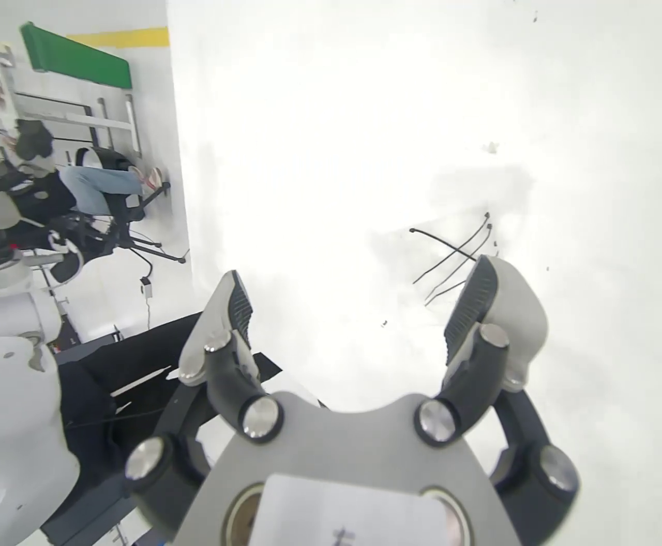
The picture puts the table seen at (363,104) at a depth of 23.2 centimeters.
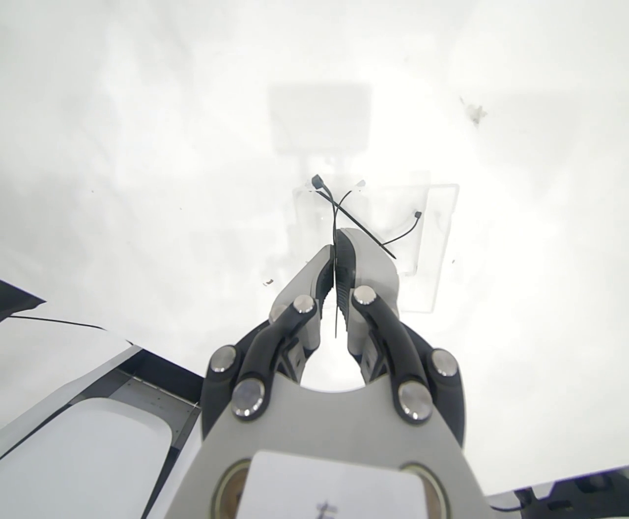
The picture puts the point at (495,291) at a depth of 19.0 centimeters.
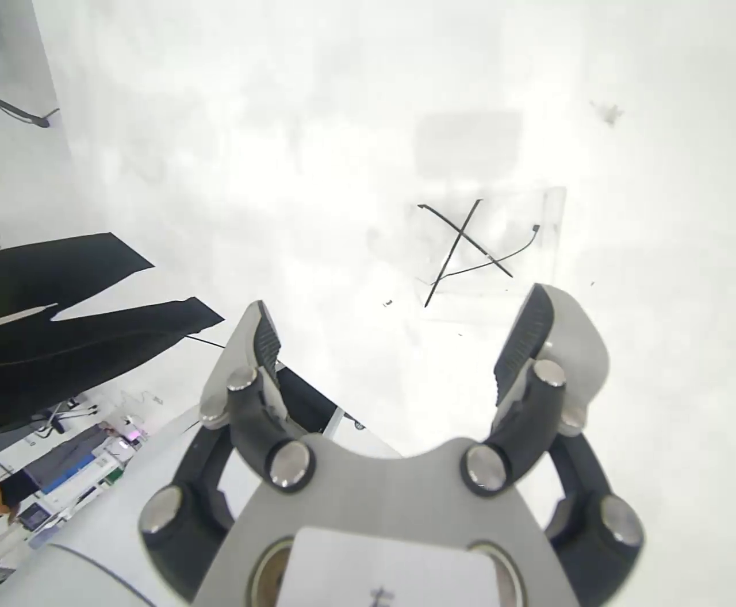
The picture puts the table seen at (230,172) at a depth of 26.0 centimeters.
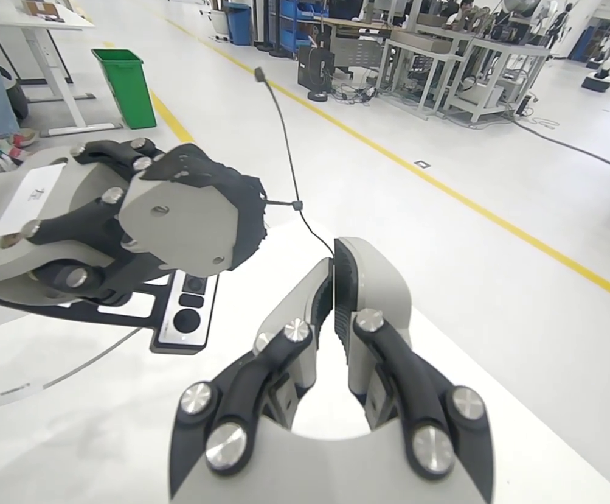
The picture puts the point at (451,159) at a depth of 248.3 centimeters.
